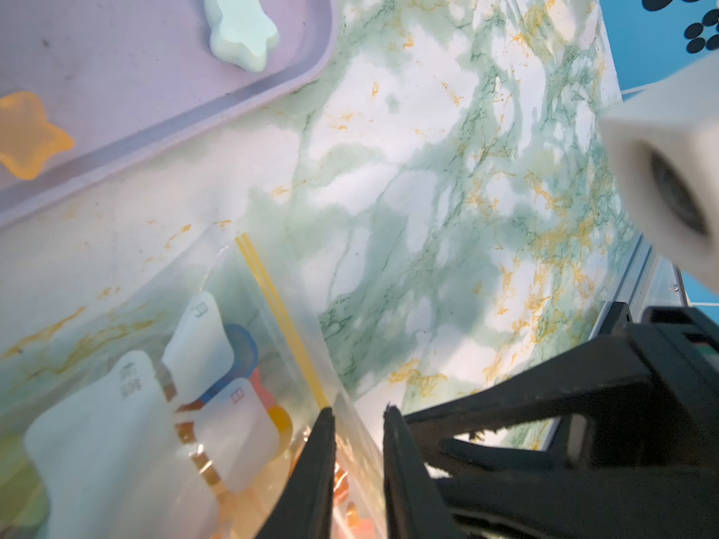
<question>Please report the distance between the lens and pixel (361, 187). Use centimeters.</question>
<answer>about 14.2 centimeters</answer>
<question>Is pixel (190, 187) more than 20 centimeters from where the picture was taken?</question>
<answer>nope</answer>
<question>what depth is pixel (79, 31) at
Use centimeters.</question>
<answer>about 8.2 centimeters</answer>
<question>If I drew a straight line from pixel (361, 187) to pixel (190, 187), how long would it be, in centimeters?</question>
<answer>about 7.3 centimeters</answer>
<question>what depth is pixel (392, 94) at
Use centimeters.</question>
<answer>about 15.2 centimeters</answer>
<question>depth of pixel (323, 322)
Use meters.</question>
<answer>about 0.131 meters</answer>
